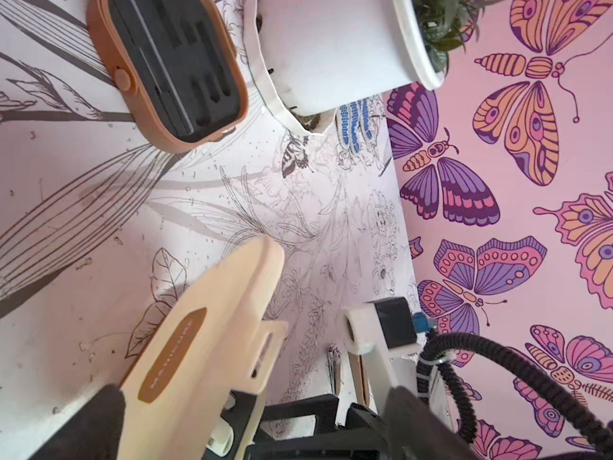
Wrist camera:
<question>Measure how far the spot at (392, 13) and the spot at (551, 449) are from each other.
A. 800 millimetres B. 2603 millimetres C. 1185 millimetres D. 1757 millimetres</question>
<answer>A</answer>
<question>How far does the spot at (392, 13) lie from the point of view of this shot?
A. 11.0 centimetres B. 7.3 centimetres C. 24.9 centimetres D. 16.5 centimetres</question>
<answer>C</answer>
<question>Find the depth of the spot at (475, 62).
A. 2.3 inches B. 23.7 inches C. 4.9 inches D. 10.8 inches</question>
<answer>B</answer>
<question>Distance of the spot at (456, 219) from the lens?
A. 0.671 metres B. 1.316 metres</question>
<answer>A</answer>
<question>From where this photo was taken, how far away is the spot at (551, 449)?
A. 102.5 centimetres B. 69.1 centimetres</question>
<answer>B</answer>
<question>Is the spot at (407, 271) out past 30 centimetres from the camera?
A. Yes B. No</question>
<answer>A</answer>
